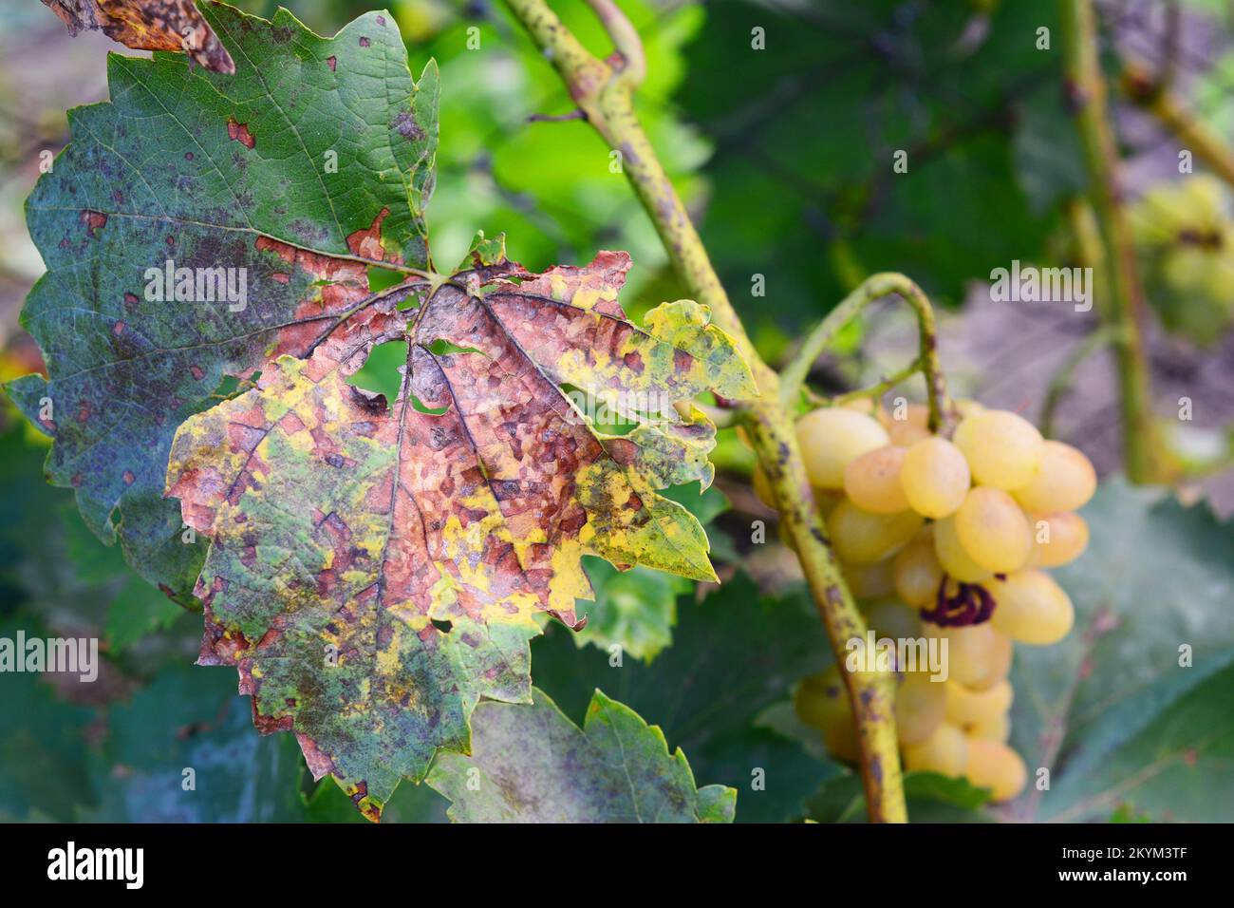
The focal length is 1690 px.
The dark purple-spotted leaf at column 439, row 506 sits 45.7 cm from the camera.
The camera's distance to the bunch of grapes at column 944, row 570 comes out to 52.8 cm.
The Euclidean distance from the bunch of grapes at column 944, row 570 to the dark purple-spotted leaf at column 439, row 506 measures 16.8 cm.
